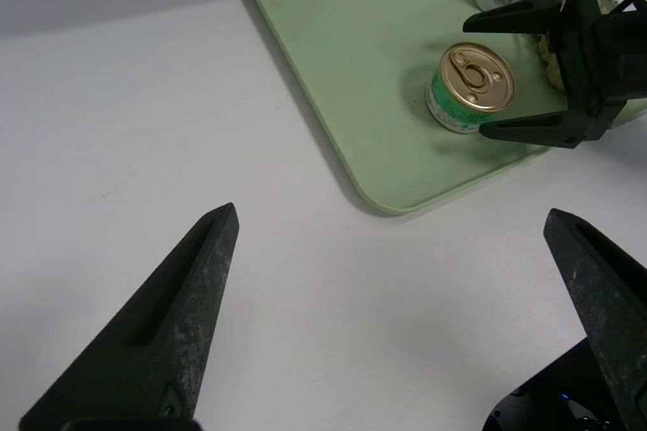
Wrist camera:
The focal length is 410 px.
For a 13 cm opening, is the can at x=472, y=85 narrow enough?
yes

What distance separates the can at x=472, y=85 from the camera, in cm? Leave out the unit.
31.7

